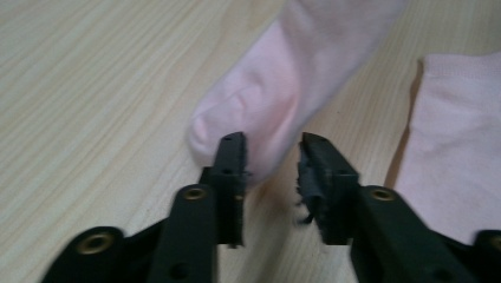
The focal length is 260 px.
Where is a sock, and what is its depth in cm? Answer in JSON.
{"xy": [260, 79], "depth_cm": 14.1}
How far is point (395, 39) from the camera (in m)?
0.174
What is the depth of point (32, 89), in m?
0.162
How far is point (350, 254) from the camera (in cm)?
7.5
